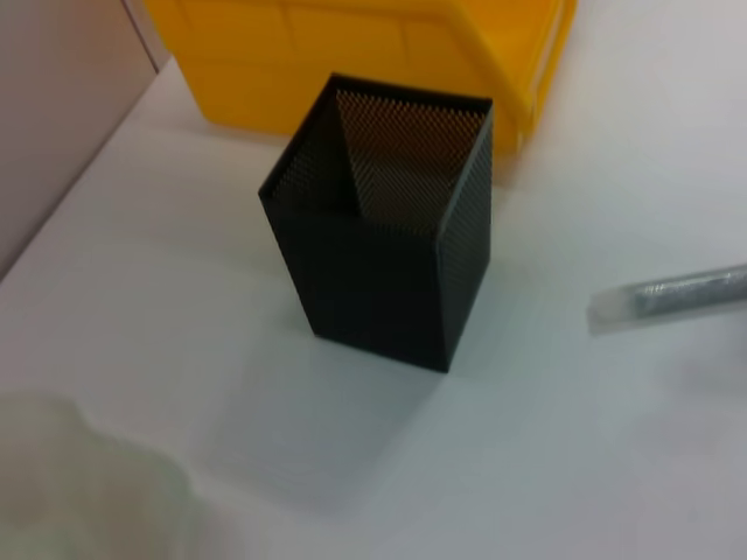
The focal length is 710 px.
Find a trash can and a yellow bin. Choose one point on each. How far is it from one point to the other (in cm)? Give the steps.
Trash can: pixel (375, 197), depth: about 35.9 cm
Yellow bin: pixel (258, 58), depth: about 38.9 cm
Gap in the image plane: about 10.1 cm
Depth gap = 38.9 - 35.9 = 3.0 cm
Straight-line distance = sqrt(gap in the image plane^2 + depth gap^2) = sqrt(10.1^2 + 3.0^2) = 10.5 cm
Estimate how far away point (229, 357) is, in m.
0.365
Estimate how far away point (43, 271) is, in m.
0.417
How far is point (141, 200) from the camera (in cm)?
43.7
